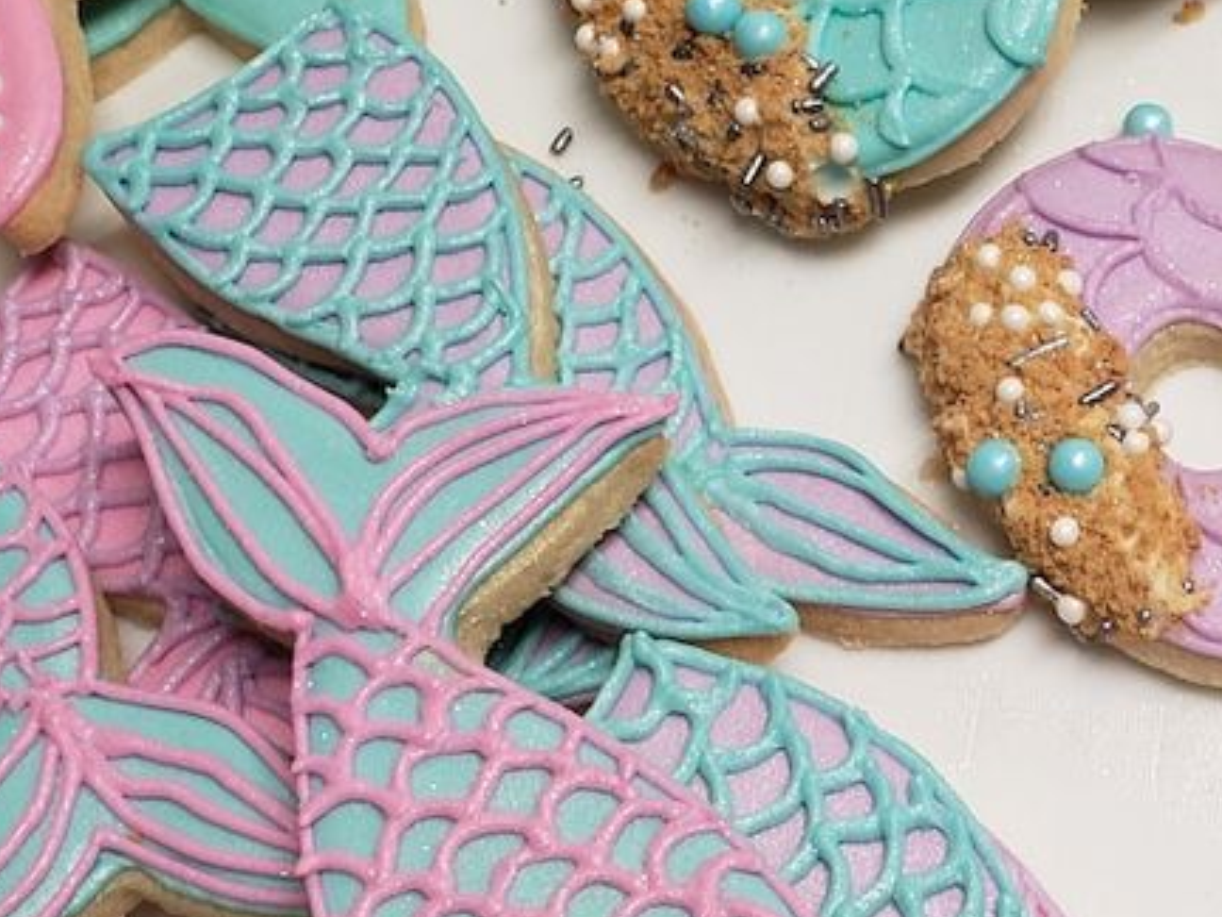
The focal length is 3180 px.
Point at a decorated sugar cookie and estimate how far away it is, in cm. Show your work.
Position in the image: (516, 329)
Endpoints: (196, 97), (982, 635)
Size in the image = sqrt((982 - 196)^2 + (635 - 97)^2) = 952 px
Actual size ≈ 10.0 cm
Depth = focal length * actual size / size in the image = 3180 * 10.0 / 952 = 33.4 cm
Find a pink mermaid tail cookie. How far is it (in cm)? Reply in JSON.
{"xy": [448, 757], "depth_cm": 30.2}
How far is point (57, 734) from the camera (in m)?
0.317
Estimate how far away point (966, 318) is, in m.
0.331
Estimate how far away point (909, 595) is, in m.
0.326
